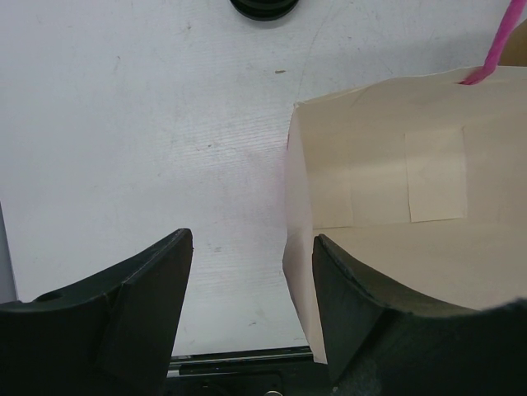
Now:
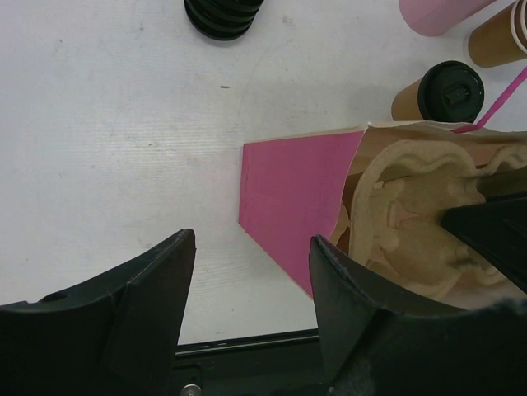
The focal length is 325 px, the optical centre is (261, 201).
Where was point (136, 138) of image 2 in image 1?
[195, 141]
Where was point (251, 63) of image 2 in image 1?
[307, 39]
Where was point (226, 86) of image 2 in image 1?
[282, 70]
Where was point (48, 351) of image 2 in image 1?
on the gripper
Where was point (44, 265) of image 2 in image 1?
hidden
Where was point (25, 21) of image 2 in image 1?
[89, 46]
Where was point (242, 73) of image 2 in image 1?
[298, 52]
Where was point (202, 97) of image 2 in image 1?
[257, 87]
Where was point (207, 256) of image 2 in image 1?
[278, 257]
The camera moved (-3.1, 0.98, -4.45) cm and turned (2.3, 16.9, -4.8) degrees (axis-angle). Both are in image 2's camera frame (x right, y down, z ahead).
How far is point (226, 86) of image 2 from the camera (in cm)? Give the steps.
In image 1: (282, 70)
Lens distortion: small
Without the rotation = (282, 70) rotated by (-2.3, -16.9, 4.8) degrees = (196, 81)
Parallax in x = 196 − 226 = -30 px
Pixels from centre = 196 − 261 = -65 px
Depth = (focal length × move right − pixels from centre × move ahead) ÷ parallax = (325 × (-3.1) − (-65) × (-4.45)) ÷ (-30) = (-1007.5 − 289.25) ÷ (-30) = -1296.75 ÷ (-30) = 43.2 cm
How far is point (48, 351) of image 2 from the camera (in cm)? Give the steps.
In image 1: it moves with the camera, so can't triangulate
Depth ≈ 5.4 cm
